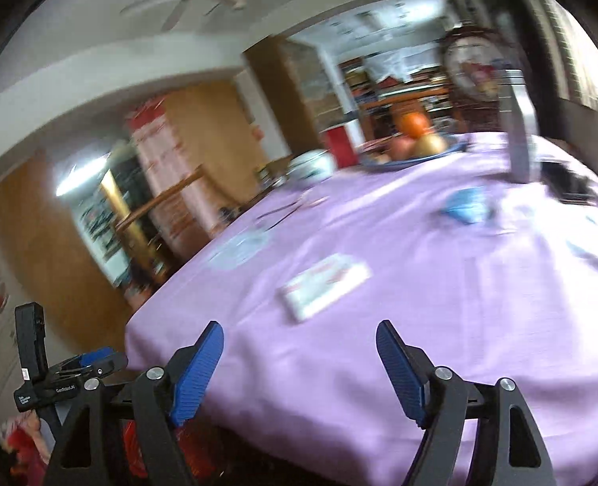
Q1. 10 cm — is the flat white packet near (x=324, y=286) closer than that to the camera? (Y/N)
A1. N.

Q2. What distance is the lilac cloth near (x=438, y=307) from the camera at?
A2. The lilac cloth near (x=438, y=307) sits about 19 cm away.

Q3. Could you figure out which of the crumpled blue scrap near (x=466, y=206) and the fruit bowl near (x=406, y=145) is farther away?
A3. The fruit bowl is the more distant one.

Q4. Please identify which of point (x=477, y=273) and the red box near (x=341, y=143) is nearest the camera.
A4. That would be point (x=477, y=273).

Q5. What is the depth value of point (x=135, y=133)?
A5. That's 151 cm.

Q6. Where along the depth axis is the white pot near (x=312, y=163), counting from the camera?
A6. 67 cm, roughly.

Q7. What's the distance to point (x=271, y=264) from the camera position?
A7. About 39 cm from the camera.

